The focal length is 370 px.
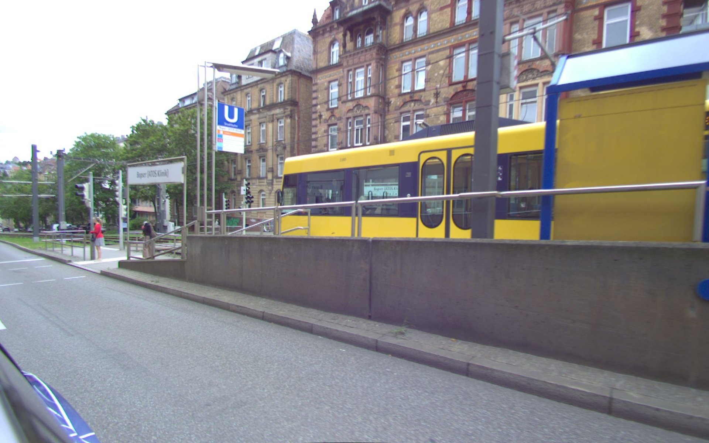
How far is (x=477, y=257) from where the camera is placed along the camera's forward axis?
3.93m

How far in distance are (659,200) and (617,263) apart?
2.33 feet

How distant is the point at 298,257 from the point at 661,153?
456 centimetres

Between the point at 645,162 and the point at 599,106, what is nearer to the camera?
the point at 645,162

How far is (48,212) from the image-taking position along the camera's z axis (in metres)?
77.1

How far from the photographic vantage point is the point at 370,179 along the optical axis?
12.0 metres

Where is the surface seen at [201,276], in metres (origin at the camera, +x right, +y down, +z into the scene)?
(-3.18, 1.17, 7.94)

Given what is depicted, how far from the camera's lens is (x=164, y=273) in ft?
30.6

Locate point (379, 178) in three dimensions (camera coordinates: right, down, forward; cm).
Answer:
(97, -131, 1178)

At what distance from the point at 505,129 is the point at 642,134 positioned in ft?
12.3

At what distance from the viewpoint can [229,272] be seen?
7.19 meters

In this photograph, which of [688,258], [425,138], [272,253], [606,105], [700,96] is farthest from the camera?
[425,138]

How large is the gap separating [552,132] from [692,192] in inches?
47.8

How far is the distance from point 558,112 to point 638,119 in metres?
0.66

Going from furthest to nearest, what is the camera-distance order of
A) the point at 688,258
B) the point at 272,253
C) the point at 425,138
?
the point at 425,138
the point at 272,253
the point at 688,258

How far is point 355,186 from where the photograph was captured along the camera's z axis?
40.8ft

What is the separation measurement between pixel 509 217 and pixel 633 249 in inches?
151

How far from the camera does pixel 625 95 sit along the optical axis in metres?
3.36

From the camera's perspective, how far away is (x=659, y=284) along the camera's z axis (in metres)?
2.97

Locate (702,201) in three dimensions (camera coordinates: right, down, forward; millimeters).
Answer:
(2918, -153, 3037)

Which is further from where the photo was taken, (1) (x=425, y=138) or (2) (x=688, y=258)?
(1) (x=425, y=138)

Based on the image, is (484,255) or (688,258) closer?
(688,258)

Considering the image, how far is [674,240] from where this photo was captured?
9.57 feet
